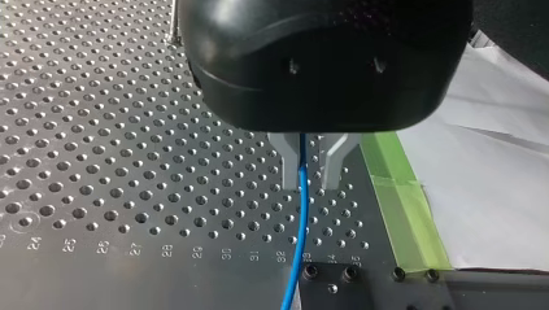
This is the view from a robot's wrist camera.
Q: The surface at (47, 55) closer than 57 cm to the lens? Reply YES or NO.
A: YES
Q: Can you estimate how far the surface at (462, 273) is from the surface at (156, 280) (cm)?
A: roughly 24.2 cm
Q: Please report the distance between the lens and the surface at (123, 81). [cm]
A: Close to 37.5 cm.
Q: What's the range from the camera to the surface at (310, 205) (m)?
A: 0.327 m or so.
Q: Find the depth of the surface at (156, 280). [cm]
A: About 25.0 cm from the camera.
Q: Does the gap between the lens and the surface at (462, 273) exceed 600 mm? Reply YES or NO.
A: NO
